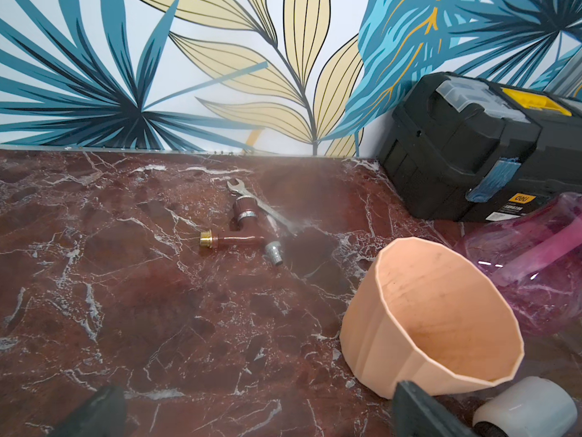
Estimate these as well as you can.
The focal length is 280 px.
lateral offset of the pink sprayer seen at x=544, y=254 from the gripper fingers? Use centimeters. 34.8 centimeters to the right
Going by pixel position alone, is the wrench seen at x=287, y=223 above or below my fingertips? above
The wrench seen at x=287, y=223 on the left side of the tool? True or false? false
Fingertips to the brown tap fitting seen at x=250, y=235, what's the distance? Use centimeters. 30.4 centimeters
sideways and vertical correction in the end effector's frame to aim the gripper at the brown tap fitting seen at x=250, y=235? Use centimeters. 0.8 centimeters to the left; 9.3 centimeters down
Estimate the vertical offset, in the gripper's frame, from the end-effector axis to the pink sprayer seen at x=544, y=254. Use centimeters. 8.6 centimeters down
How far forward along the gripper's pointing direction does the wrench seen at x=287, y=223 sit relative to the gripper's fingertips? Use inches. 13.7 inches
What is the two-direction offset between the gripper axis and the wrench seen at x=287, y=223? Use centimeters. 4.9 centimeters to the right; 10.2 centimeters down
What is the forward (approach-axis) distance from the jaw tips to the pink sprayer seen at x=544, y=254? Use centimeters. 23.0 centimeters
